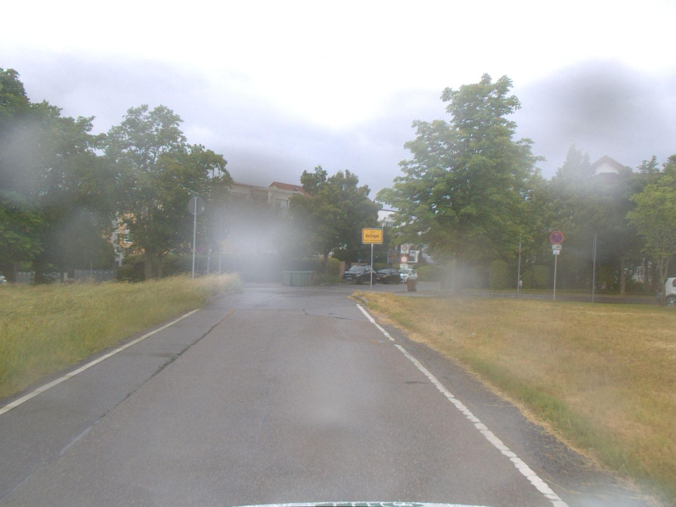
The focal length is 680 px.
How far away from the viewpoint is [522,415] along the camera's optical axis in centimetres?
660

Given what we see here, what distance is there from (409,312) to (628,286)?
3371 centimetres

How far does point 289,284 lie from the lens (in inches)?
1982

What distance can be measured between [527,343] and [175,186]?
2801cm

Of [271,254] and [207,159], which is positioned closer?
[207,159]

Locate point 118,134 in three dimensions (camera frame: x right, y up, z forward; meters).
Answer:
(-12.51, 6.45, 38.80)

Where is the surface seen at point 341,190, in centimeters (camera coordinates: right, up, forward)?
(24, 481, 5495)

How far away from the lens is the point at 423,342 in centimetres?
1244

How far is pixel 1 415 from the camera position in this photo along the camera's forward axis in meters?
6.51

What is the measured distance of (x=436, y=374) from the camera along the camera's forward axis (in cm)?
892

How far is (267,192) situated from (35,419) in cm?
6297

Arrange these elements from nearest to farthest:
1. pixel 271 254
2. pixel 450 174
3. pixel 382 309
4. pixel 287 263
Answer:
pixel 382 309, pixel 450 174, pixel 287 263, pixel 271 254

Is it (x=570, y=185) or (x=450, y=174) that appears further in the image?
(x=570, y=185)

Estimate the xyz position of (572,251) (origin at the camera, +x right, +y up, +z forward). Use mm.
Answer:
(14021, 104, 40931)

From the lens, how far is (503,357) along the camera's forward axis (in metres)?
10.0

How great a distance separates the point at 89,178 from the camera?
121ft

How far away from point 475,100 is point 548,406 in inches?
1026

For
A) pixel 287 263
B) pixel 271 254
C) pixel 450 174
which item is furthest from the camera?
pixel 271 254

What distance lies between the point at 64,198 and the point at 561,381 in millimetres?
36573

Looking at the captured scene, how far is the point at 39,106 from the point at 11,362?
119 ft

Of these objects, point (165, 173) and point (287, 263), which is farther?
point (287, 263)

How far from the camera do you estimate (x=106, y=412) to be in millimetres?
6516

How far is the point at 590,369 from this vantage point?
925cm
